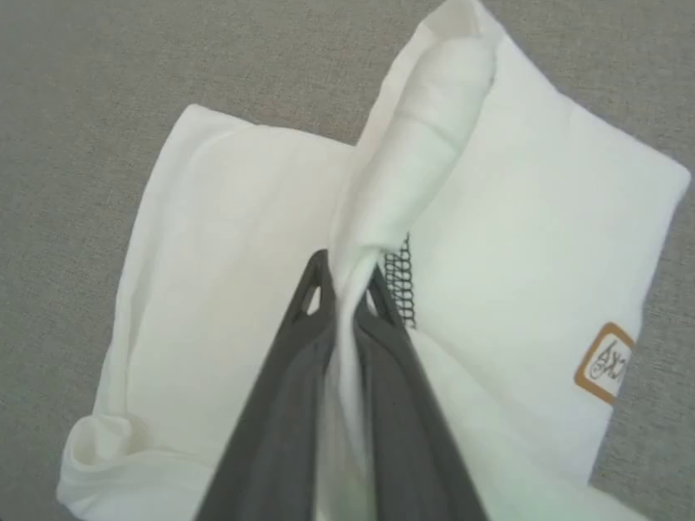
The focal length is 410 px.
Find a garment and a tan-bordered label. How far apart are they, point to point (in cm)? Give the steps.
Garment: at (549, 315), depth ≈ 14.0 cm
Tan-bordered label: at (597, 377), depth ≈ 13.8 cm
Gap across the image ≈ 2.6 cm
Depth gap = 14.0 - 13.8 = 0.2 cm
Straight-line distance = √(gap across the image² + depth gap²) = √(2.6² + 0.2²) = 2.6 cm
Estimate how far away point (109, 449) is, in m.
0.169
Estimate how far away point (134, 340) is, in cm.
19.1
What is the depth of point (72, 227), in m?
0.241
